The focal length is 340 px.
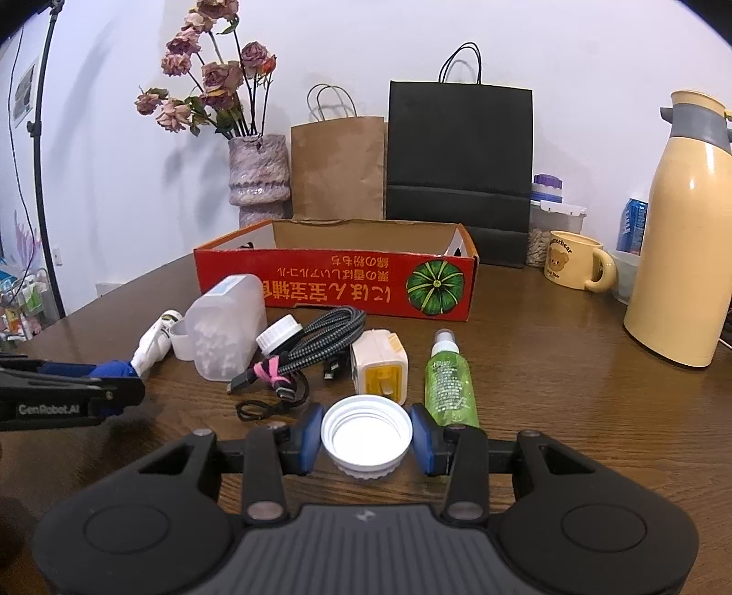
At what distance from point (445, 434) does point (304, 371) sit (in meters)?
0.185

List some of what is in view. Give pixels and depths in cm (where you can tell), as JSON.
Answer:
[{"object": "white screw cap", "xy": [366, 433], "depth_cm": 12.9}, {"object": "yellow bear mug", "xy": [574, 265], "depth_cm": 45.1}, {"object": "cream thermos", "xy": [682, 237]}, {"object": "green spray bottle", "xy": [449, 375], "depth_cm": 21.0}, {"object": "white-yellow plug adapter", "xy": [381, 366], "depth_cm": 21.1}]

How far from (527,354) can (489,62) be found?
60.1 centimetres

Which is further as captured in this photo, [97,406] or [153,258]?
[153,258]

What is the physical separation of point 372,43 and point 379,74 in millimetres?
82

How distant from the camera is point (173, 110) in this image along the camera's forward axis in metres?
0.472

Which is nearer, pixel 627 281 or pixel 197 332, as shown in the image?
pixel 197 332

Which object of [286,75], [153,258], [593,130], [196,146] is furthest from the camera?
[153,258]

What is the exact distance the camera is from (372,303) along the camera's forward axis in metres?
0.361

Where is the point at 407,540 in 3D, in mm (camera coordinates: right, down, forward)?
(7, 35, 48)

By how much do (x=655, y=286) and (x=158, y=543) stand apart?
0.431 m

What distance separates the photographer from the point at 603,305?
410 millimetres

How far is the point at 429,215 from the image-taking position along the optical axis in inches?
22.19

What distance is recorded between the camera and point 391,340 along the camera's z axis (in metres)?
0.231

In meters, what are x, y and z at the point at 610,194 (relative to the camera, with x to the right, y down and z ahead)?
(0.512, -0.288, 0.541)

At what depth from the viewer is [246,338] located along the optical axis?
25.5 cm

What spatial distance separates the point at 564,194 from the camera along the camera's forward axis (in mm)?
576

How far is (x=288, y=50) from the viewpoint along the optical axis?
22.22 inches
